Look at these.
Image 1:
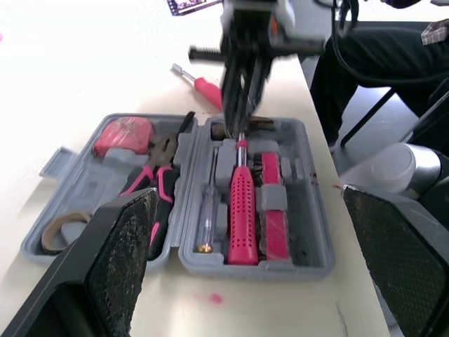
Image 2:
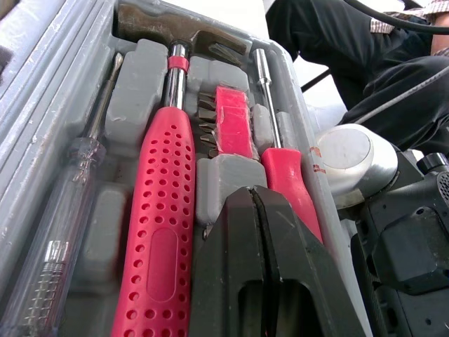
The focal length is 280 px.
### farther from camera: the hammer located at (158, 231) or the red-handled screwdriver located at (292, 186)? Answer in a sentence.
Between the hammer located at (158, 231) and the red-handled screwdriver located at (292, 186), the object deeper in the scene is the red-handled screwdriver.

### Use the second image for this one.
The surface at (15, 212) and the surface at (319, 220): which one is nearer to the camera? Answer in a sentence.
Weighing the surface at (15, 212) against the surface at (319, 220) for camera distance, the nearer is the surface at (15, 212).

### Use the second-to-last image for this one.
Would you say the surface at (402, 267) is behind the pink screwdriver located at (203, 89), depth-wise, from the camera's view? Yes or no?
no

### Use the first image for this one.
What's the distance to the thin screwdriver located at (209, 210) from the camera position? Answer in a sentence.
The depth of the thin screwdriver located at (209, 210) is 24.5 centimetres.

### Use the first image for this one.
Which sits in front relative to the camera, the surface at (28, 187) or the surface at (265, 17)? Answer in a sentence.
Comparing the surface at (28, 187) and the surface at (265, 17), the smaller distance from the camera belongs to the surface at (265, 17).

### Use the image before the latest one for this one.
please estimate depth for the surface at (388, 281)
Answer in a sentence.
The distance between the lens and the surface at (388, 281) is 7.7 centimetres.

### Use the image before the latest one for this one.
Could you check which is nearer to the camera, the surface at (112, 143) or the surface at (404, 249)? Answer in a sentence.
Between the surface at (112, 143) and the surface at (404, 249), the one that comes first in depth is the surface at (404, 249).

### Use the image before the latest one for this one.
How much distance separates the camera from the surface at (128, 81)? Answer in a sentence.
The distance between the camera and the surface at (128, 81) comes out to 43.5 centimetres.

